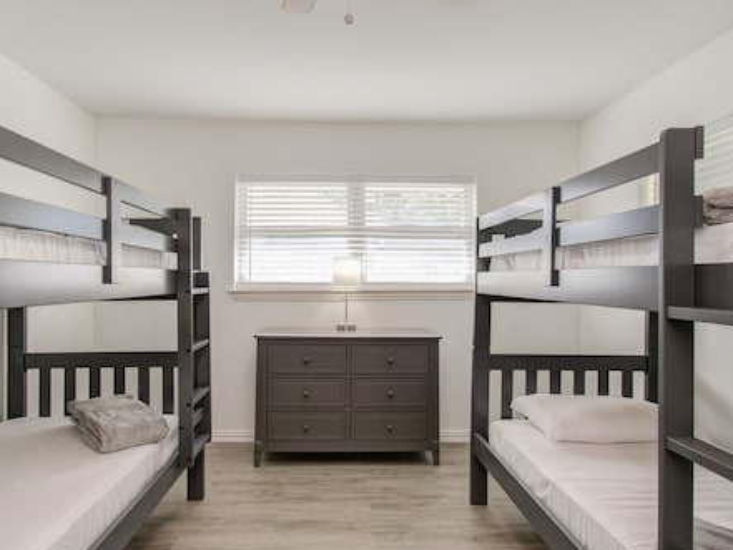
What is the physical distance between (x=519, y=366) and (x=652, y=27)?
5.80ft

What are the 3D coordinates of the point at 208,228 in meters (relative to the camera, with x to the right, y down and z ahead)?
(-1.18, -0.35, 4.00)

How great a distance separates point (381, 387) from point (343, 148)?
1.78 m

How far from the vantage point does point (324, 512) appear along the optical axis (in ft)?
9.22

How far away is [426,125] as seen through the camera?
13.5 ft

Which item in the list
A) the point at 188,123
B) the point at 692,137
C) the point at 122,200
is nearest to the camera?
the point at 692,137

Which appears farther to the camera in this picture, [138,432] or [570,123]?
[570,123]

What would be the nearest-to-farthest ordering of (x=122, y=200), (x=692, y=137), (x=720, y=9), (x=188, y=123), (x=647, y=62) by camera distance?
(x=692, y=137), (x=122, y=200), (x=720, y=9), (x=647, y=62), (x=188, y=123)

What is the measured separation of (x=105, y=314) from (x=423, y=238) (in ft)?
7.96

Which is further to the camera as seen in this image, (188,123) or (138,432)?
(188,123)

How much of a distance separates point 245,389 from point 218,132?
1.93 metres

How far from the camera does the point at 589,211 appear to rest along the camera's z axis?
3.99 m

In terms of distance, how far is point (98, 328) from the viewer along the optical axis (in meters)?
3.94

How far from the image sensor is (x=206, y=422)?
3097 mm

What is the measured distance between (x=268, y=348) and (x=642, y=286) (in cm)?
258

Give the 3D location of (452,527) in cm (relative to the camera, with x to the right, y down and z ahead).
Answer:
(42, 124, 267)

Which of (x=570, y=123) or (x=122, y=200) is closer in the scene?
(x=122, y=200)

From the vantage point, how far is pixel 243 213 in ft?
13.3

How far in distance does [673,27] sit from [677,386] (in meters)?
2.07

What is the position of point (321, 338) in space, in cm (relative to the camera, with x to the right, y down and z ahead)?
(-30, 42, 357)

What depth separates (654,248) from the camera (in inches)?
55.7

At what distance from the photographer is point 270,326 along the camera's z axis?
13.1 ft

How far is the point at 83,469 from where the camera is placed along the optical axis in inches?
77.0
